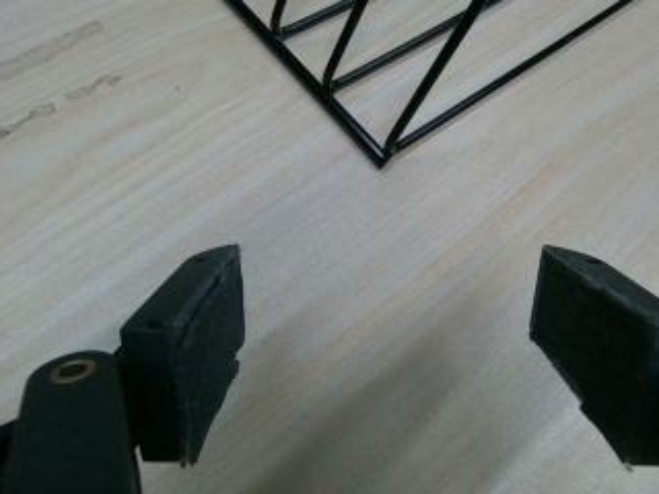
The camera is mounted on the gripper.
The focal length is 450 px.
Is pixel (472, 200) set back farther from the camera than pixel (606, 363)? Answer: yes
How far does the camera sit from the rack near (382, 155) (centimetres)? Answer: 14.7 cm
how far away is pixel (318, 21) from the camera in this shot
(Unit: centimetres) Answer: 17.2 cm
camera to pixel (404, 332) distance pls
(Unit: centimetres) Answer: 12.7 cm
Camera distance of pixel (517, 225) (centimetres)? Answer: 14.2 cm
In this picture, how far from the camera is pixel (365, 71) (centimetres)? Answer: 16.3 cm
